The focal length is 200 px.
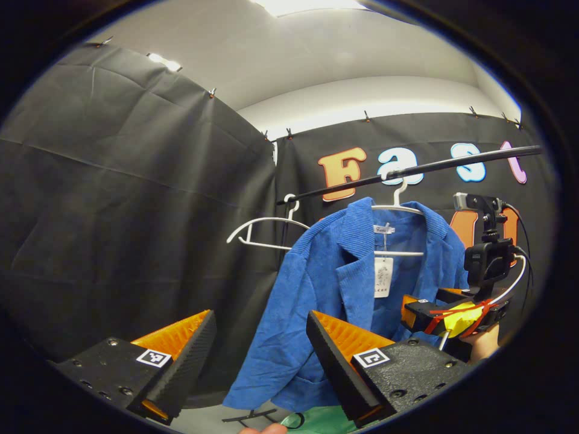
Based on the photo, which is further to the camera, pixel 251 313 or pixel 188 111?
pixel 251 313

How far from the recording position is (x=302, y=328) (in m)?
0.317

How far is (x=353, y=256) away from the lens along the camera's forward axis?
323 mm

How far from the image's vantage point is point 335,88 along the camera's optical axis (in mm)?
1885

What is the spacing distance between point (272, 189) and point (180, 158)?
66.0 centimetres

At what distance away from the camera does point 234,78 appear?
5.794 ft

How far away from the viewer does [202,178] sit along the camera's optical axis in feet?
2.291

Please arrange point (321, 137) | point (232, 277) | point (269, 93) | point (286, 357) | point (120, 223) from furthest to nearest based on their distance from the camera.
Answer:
point (269, 93) > point (321, 137) > point (232, 277) > point (120, 223) > point (286, 357)

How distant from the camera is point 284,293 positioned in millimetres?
330

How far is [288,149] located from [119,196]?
3.476ft

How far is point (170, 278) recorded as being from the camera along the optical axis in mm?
523

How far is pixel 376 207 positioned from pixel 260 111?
259.0 centimetres

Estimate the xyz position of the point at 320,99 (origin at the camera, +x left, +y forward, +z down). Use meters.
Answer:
(-0.433, 1.924, -1.610)

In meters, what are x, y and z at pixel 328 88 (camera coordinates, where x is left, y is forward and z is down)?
(-0.570, 1.925, -1.854)

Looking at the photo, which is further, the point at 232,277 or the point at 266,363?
the point at 232,277

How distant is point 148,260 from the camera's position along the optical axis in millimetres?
463

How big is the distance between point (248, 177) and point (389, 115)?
952 millimetres
